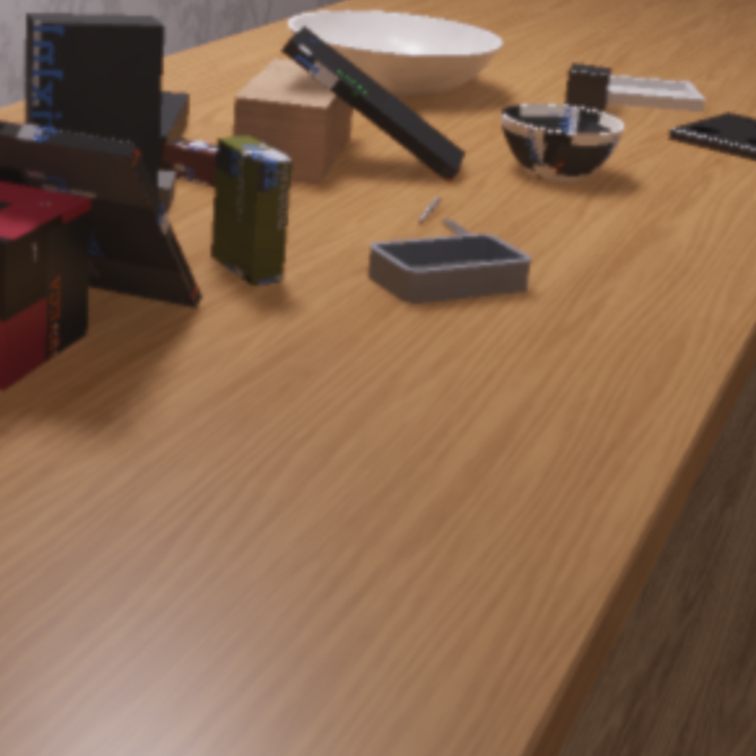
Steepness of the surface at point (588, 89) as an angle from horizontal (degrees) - 90°
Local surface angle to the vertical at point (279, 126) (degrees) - 0°
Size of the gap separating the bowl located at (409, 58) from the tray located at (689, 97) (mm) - 79 mm
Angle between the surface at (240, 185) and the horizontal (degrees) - 90°
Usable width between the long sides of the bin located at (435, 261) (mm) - 40 mm
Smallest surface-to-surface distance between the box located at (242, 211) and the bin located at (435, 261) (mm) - 46 mm
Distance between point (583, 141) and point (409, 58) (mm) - 209 mm
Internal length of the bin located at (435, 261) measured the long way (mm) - 69 mm
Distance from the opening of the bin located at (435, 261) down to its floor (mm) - 14 mm
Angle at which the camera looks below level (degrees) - 23°
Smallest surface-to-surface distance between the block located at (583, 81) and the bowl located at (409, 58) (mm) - 55 mm
